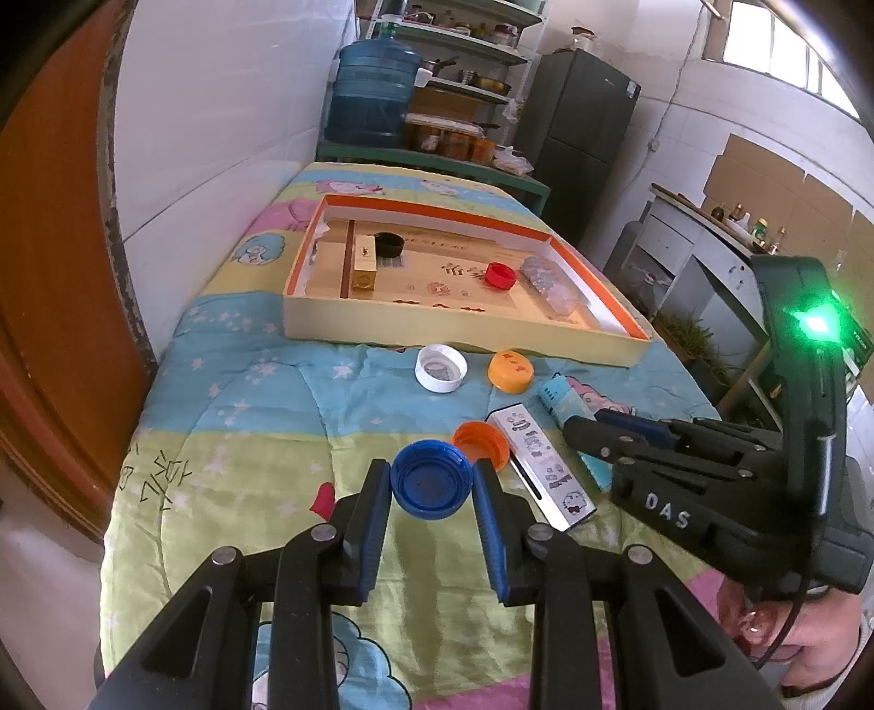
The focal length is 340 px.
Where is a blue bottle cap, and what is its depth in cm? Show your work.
Pixel: (431, 485)
Endpoints: (431, 439), (431, 520)
Size in the image = 520 − 439 = 81 px
Real size ≈ 2.9 cm
Distance = focal length × real size ÷ size in the image = 340 × 2.9 ÷ 81 = 12.2 cm
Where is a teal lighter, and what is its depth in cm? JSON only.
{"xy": [559, 395], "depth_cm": 20.0}
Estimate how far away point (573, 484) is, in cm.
15.9
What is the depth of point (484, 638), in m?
0.106
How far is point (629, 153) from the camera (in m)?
1.637
